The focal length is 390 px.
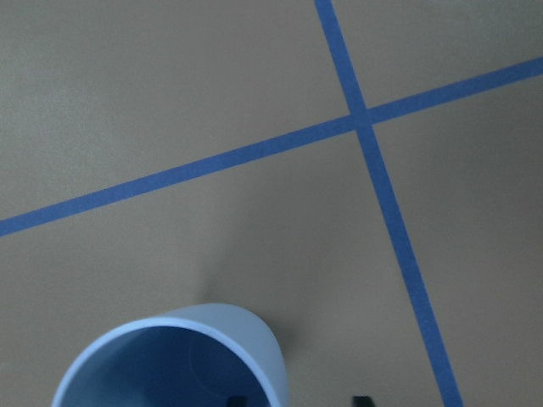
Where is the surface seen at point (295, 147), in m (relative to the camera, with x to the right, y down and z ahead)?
(0.014, -0.035, 0.235)

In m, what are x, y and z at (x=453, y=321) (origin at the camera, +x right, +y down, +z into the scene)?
(0.100, 0.064, 0.218)

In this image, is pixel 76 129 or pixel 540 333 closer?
pixel 540 333

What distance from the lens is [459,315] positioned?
0.714 feet

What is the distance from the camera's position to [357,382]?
8.65 inches

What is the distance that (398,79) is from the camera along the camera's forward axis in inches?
9.13

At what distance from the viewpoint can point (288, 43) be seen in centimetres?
24.0

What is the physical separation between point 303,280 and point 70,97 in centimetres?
18.6

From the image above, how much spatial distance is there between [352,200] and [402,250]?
0.130ft

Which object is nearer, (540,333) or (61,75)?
(540,333)

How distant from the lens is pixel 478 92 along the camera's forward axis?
0.227 m

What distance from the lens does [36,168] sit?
0.250m

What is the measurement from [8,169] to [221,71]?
0.150 meters

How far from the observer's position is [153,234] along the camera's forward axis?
23.9cm

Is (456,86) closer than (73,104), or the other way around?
(456,86)

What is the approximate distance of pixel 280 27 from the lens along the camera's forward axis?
242 millimetres

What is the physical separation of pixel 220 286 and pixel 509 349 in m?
0.164

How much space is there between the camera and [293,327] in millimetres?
226

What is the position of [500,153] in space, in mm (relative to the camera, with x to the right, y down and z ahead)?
(129, -30, 223)

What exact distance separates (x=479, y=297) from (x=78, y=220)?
24.0 cm

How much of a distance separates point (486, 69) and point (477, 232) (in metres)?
0.095
